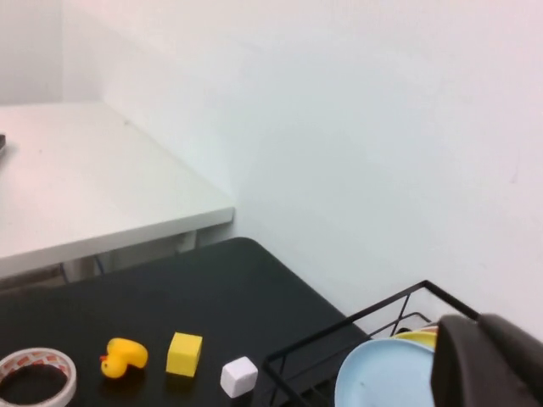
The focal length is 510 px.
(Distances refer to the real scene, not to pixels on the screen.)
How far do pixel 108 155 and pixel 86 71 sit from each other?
1.353 ft

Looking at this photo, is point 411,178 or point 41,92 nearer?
point 411,178

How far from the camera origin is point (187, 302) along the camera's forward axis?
28.86 inches

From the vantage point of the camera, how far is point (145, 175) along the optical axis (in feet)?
3.400

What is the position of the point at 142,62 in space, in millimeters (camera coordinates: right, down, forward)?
(-283, -341, 1154)

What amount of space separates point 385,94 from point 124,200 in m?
0.510

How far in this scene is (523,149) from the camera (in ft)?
1.911

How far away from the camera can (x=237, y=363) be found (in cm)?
63.2

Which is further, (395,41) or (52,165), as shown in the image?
(52,165)

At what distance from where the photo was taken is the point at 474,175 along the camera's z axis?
0.634 m

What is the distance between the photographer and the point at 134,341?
2.176ft

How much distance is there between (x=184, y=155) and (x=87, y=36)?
47.8 cm

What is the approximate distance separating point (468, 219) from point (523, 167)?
0.317 feet

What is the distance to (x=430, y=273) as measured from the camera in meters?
0.717

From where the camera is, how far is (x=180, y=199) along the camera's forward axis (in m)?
0.983

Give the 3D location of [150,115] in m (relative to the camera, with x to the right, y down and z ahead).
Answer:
(-0.273, -0.227, 1.179)

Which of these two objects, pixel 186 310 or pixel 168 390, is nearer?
pixel 168 390
